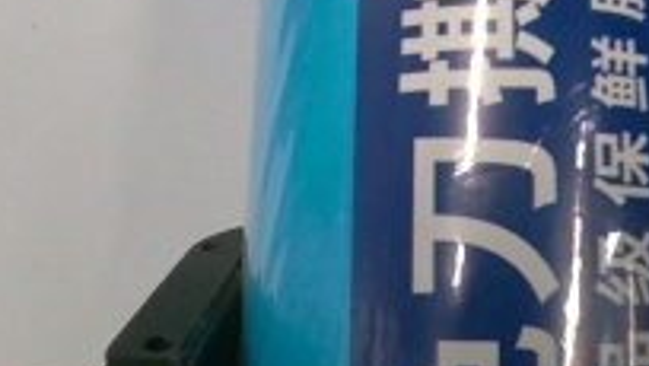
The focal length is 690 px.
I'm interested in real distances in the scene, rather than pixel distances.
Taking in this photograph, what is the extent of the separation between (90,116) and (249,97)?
0.04m

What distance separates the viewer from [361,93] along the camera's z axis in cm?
7.0

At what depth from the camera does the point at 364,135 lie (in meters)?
0.07

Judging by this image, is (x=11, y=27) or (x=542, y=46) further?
(x=11, y=27)

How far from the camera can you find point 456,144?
0.07m

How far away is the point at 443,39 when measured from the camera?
2.67 inches

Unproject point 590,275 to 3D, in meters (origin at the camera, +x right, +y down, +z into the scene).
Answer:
(0.025, 0.009, 0.062)

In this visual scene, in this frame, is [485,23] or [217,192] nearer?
[485,23]

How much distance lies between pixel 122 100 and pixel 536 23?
4.37 inches

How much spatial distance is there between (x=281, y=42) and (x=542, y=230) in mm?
36

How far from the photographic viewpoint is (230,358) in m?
0.08

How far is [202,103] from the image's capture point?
0.15 meters

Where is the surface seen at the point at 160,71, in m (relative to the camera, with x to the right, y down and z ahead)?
(-0.035, -0.024, 0.156)

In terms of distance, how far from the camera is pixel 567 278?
0.06m

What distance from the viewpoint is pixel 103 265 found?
15.4cm

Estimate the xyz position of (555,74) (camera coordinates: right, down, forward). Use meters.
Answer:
(0.022, -0.010, 0.066)

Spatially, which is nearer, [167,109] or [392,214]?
[392,214]

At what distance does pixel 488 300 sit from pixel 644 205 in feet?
0.06

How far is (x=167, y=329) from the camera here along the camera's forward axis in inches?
2.94
